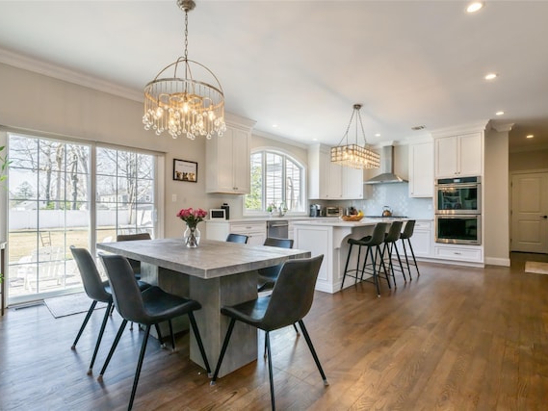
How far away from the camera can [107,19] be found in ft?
7.96

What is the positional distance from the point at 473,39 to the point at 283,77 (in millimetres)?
1872

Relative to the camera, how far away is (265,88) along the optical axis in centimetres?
386

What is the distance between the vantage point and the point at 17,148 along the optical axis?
316 centimetres

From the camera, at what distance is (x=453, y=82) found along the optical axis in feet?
12.1

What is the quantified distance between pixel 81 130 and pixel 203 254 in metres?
2.69

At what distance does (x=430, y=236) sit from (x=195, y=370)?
5473mm

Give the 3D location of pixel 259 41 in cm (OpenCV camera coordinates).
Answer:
(-14, -154, 277)

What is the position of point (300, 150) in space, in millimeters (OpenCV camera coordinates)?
(643, -1326, 7157)

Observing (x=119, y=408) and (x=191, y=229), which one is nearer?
(x=119, y=408)

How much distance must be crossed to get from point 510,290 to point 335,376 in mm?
3466

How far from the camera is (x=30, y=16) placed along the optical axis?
2393mm

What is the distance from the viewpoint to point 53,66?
10.5 feet

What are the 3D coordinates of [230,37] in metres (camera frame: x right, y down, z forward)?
(-0.40, -1.54, 2.69)

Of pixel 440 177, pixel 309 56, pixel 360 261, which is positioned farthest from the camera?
pixel 440 177

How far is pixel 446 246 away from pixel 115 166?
592 cm

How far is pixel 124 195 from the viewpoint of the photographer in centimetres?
401

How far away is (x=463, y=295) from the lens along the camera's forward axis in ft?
12.4

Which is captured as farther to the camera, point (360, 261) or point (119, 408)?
point (360, 261)

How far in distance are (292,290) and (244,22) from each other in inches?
87.2

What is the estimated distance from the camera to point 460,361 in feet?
6.99

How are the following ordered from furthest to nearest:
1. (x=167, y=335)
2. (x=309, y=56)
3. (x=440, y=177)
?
(x=440, y=177)
(x=309, y=56)
(x=167, y=335)
